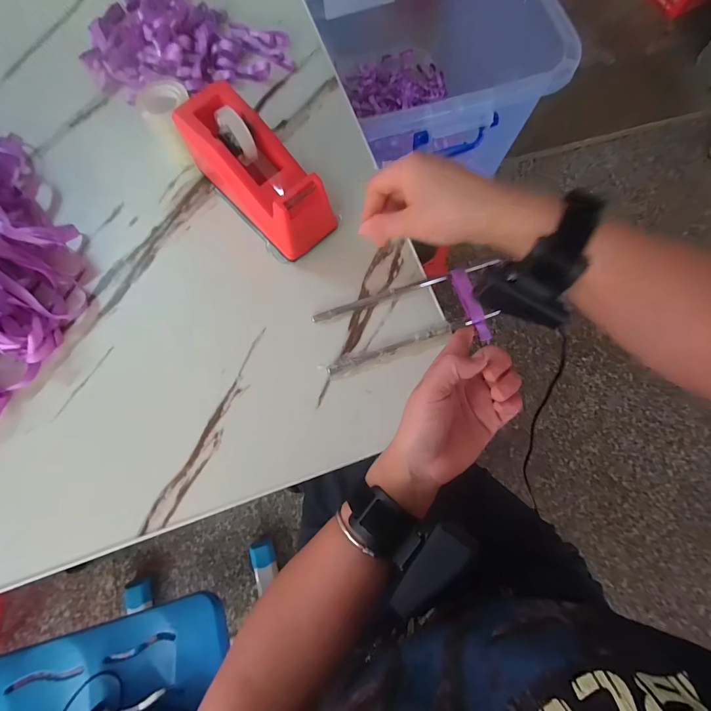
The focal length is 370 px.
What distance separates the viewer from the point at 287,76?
1.349 feet

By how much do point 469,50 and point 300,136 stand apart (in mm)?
511

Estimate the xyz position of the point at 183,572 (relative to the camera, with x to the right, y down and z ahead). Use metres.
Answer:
(-0.426, 0.536, 0.904)

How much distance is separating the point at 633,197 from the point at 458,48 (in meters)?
0.806

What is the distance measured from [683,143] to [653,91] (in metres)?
0.321

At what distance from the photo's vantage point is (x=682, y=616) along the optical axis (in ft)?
2.875

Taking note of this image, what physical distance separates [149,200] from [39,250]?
0.107 metres

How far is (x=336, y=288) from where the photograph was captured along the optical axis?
34.6cm

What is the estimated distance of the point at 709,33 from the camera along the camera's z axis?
115.2 centimetres

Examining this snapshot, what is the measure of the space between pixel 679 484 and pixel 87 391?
1.305 m

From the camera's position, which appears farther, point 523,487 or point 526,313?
point 523,487

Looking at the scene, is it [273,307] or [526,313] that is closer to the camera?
[526,313]

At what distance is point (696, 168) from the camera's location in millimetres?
1110

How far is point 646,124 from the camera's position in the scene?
1261mm

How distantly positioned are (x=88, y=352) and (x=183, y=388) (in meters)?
0.090

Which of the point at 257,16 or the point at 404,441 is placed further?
the point at 257,16

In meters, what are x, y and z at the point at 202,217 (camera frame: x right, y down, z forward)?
(-0.152, -0.137, 0.363)

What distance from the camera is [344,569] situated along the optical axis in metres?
0.257

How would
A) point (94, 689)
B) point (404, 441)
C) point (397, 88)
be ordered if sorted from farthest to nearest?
point (397, 88)
point (94, 689)
point (404, 441)

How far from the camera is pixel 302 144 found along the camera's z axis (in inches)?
15.33

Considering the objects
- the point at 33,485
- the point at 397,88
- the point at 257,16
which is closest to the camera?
the point at 33,485

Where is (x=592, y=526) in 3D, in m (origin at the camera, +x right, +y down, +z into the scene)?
(0.608, 0.438, 0.937)

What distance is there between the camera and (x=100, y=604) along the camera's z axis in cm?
87.7
